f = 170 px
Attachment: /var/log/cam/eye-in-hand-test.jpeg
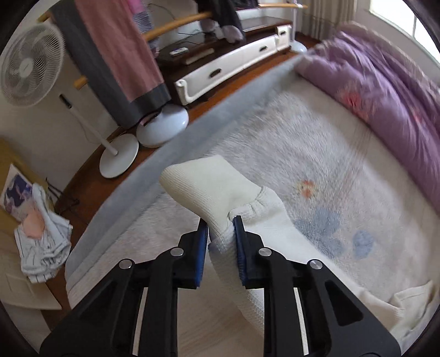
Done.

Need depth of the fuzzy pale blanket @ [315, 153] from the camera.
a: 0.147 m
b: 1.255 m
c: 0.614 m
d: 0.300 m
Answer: d
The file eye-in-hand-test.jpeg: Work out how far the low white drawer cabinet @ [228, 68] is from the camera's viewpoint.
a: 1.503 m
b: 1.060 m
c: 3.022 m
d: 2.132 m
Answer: b
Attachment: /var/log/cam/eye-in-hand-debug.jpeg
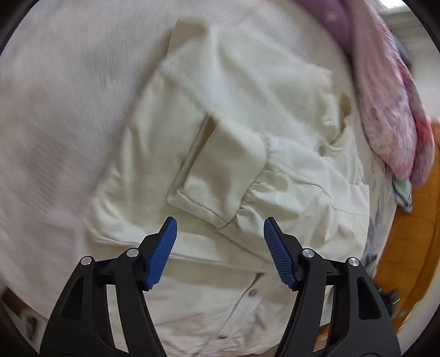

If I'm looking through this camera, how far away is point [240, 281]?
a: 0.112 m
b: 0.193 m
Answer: b
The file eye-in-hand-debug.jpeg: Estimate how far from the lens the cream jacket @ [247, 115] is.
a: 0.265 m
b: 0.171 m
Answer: b
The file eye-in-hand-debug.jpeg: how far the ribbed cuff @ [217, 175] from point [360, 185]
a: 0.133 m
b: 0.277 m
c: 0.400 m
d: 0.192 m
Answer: c
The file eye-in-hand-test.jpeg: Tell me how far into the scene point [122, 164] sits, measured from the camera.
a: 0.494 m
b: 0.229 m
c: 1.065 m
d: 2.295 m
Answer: c
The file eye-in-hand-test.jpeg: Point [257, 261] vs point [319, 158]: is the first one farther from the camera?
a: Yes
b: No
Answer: b
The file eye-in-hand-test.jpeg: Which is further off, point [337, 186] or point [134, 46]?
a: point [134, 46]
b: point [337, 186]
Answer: a
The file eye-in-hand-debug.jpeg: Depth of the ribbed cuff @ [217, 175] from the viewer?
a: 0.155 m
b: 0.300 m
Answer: a
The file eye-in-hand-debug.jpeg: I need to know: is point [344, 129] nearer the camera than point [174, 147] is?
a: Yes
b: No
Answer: b
